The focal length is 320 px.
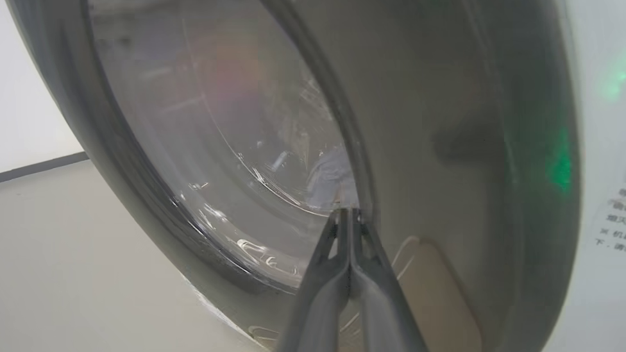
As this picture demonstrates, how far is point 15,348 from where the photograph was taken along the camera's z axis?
684mm

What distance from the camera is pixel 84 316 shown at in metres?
0.73

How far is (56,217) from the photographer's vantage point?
1130 mm

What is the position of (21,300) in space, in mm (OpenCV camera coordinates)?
(-722, 308, 808)

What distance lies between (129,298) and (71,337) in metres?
0.12

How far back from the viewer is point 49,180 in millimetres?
1417

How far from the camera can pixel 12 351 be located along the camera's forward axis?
2.234 feet

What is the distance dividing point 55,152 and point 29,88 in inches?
9.95

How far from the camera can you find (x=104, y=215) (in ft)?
3.55

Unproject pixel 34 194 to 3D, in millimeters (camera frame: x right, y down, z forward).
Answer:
(-1125, 75, 1321)

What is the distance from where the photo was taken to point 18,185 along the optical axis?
142.5cm

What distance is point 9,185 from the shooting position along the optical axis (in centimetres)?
144.6

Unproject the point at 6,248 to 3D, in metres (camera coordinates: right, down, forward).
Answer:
(-0.966, 0.229, 1.029)

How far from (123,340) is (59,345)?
0.467 ft

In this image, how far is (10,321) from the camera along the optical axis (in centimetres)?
75.3
